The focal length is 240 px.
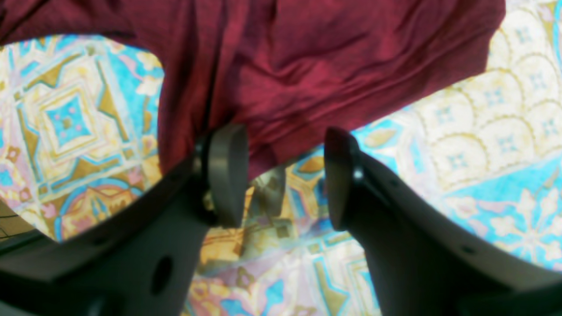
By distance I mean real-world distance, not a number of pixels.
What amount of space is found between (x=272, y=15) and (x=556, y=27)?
16.1cm

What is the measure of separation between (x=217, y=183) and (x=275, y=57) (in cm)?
9.6

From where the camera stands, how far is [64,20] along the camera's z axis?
0.530 feet

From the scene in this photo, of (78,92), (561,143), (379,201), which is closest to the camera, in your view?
(379,201)

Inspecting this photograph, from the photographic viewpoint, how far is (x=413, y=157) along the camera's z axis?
5.75 inches

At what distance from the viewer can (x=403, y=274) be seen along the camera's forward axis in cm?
6.6

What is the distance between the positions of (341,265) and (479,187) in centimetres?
9.6

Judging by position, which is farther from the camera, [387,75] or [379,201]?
[387,75]

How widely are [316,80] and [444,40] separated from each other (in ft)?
0.249

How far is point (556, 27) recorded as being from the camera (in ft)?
0.432

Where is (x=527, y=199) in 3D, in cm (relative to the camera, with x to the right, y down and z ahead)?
(14.6, 2.5, 14.1)

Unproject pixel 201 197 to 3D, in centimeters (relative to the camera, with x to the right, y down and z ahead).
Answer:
(-2.9, 1.5, 8.9)

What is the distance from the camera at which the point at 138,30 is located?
0.511 feet

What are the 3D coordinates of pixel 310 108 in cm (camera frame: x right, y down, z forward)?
(1.8, -3.0, 14.9)

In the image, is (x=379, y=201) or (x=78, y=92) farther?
(x=78, y=92)

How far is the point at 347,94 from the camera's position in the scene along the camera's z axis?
0.146 metres

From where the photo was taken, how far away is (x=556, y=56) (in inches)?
5.24

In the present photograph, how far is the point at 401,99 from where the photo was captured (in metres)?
0.142

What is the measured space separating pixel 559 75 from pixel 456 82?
2.22 inches

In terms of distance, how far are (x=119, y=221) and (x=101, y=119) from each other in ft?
0.463

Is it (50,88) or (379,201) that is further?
(50,88)

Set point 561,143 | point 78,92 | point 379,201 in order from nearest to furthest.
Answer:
point 379,201 < point 561,143 < point 78,92

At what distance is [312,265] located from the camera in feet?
0.522
